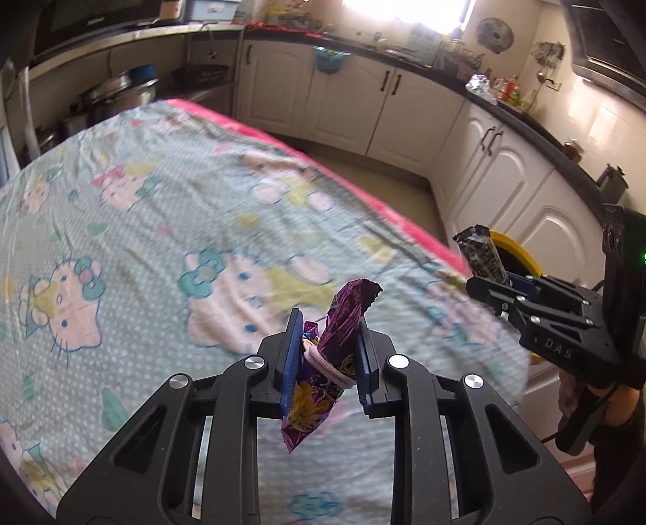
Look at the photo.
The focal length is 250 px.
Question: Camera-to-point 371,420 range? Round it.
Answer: 13 cm

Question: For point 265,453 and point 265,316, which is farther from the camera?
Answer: Point 265,316

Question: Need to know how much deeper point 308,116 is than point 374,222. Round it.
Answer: 101 cm

